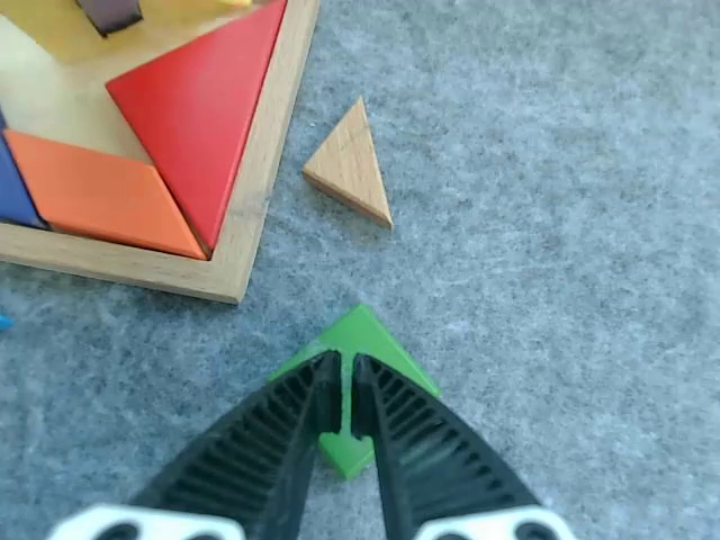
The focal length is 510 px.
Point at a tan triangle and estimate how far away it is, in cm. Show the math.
Position in the image: (343, 169)
Endpoints: (306, 179), (377, 162)
Size in the image = sqrt((377 - 306)**2 + (179 - 162)**2) = 73 px
True size ~ 2.3 cm
Distance = focal length * true size / size in the image = 510 * 2.3 / 73 = 16.1 cm
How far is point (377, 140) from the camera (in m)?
0.174
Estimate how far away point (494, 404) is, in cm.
15.0
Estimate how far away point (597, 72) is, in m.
0.189
